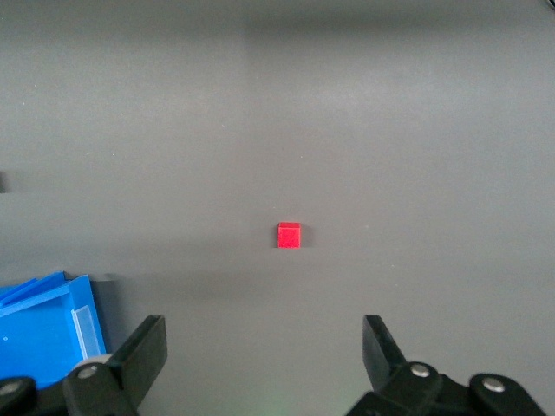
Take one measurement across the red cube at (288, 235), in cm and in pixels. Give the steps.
Real size ≈ 3.9 cm
Endpoints: (277, 235), (300, 235)
Size in pixels = 300 − 277 = 23 px
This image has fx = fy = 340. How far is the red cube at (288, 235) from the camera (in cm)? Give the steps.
Distance = focal length × real size ÷ size in pixels = 340 × 3.9 ÷ 23 = 57.7 cm
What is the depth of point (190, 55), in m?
0.537
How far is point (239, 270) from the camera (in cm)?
61.0
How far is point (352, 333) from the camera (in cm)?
62.7
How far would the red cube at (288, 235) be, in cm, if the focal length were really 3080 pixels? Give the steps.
Distance = focal length × real size ÷ size in pixels = 3080 × 3.9 ÷ 23 = 522.3 cm
